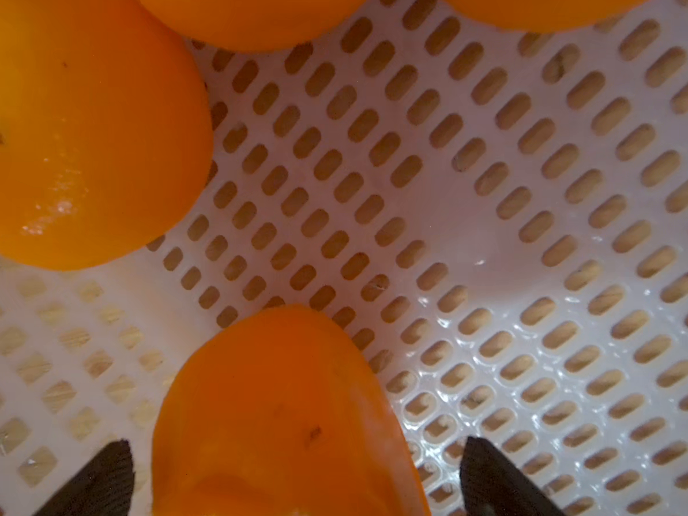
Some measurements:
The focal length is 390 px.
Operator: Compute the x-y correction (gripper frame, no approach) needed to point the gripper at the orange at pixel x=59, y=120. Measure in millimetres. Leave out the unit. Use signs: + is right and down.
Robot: (-54, -72)
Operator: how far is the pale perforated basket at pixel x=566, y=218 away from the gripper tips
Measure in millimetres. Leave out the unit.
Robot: 100
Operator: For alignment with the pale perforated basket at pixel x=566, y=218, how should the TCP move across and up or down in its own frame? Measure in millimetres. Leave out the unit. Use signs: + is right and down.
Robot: (80, -41)
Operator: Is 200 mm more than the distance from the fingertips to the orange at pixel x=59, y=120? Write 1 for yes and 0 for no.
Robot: 1
